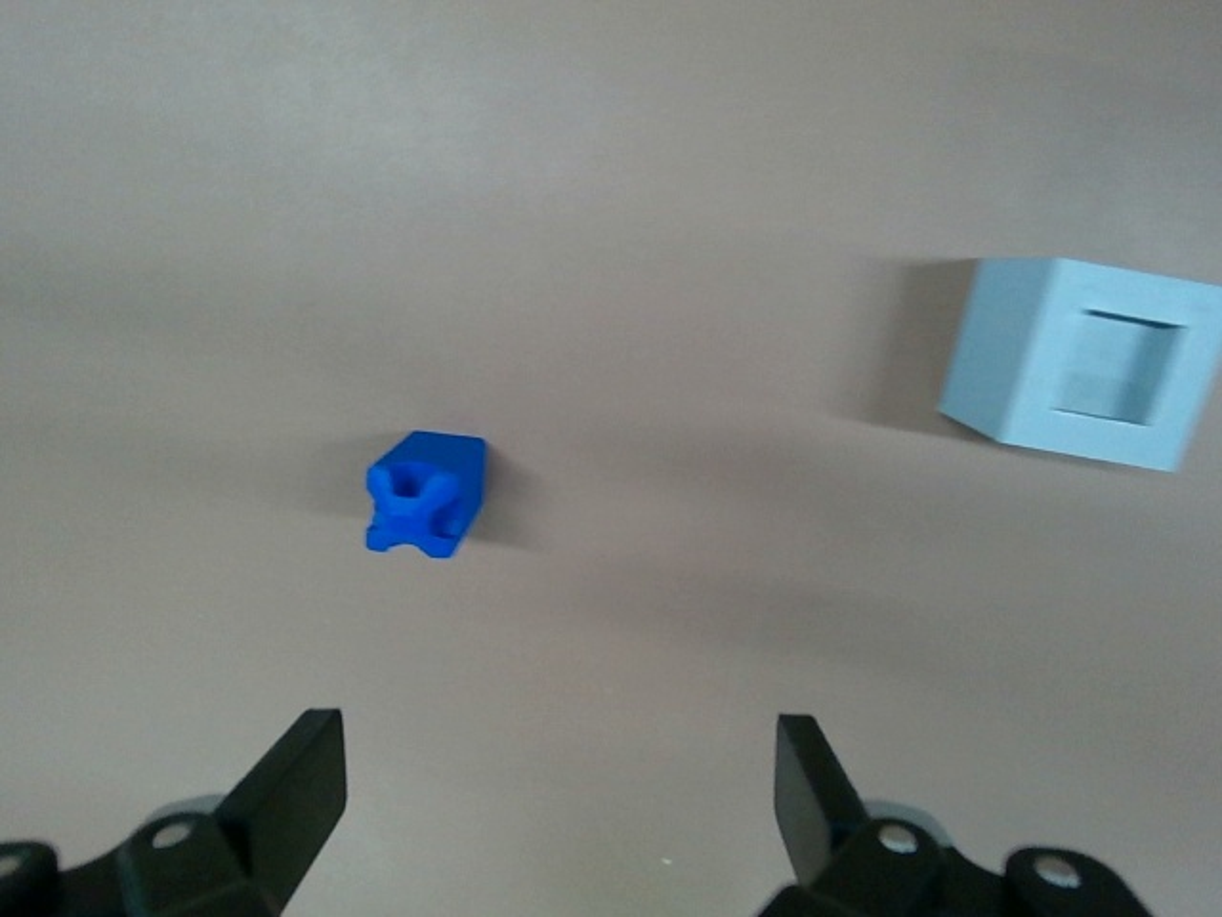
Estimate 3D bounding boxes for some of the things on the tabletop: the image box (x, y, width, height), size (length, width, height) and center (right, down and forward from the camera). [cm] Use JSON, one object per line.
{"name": "blue plastic block", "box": [367, 432, 120, 126], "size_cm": [4.9, 4.8, 8.8], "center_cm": [-9.7, 1.4, 40.7]}

